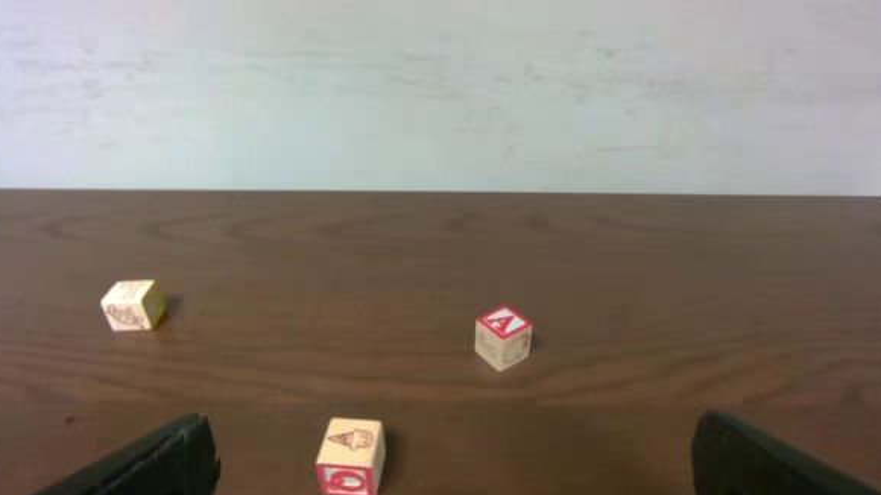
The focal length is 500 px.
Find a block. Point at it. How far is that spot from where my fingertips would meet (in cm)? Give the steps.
Where the fingertips would meet: at (445, 452), depth ≈ 9.5 cm
Block: at (351, 450), depth ≈ 26.0 cm
Ahead = object depth - fingertip depth = 26.0 - 9.5 = 16.5 cm
Right of the fingertips ≈ -5.0 cm
Down from the fingertips ≈ 6.0 cm
Distance = √(ahead² + right² + down²) = √(16.5² + (-5.0)² + 6.0²) = 18.3 cm
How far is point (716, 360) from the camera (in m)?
0.364
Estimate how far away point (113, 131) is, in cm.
59.5
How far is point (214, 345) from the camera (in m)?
0.372
